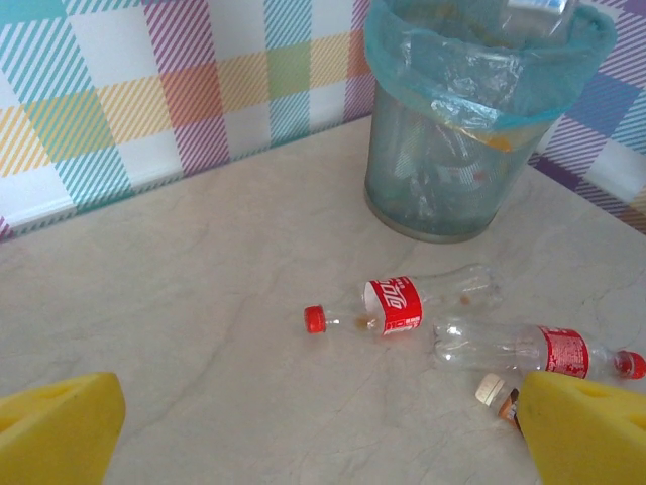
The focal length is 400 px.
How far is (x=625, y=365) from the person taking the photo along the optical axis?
0.441m

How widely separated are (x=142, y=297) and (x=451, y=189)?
42.5 centimetres

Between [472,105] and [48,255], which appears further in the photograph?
[48,255]

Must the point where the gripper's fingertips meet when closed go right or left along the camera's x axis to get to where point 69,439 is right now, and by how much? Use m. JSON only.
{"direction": "left", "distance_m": 0.048}

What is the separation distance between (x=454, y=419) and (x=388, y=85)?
1.204ft

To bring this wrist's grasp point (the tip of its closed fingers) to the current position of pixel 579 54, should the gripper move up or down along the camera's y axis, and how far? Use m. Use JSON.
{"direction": "up", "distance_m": 0.216}

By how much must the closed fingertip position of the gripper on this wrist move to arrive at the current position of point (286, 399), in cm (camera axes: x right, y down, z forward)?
(-3.4, 13.1, 32.9)

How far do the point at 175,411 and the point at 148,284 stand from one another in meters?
0.177

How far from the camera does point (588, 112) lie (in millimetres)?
691

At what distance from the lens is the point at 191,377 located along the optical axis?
0.433m

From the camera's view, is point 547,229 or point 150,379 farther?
point 547,229

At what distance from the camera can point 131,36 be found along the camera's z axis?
0.512 m

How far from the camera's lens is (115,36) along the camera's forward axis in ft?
1.646

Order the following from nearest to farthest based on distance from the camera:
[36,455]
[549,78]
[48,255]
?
[36,455] → [549,78] → [48,255]

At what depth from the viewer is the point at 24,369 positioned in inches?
16.92

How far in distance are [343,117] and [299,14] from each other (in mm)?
243

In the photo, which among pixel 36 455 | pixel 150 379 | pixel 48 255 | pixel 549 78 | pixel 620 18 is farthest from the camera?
pixel 620 18

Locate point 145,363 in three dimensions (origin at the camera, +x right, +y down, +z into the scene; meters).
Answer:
(-0.192, 0.133, 0.441)

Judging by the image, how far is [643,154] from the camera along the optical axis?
0.647 m

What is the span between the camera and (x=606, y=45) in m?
0.405

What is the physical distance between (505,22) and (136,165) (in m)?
0.590

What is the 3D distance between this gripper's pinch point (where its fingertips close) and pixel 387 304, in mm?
358

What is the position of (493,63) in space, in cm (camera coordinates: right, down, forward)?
(16.8, -17.2, 37.5)

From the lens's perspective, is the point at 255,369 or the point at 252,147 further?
the point at 252,147

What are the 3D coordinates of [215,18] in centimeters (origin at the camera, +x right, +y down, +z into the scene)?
(-14.5, -32.0, 55.9)

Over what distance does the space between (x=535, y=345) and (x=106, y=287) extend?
516 mm

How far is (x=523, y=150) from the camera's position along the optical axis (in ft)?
1.547
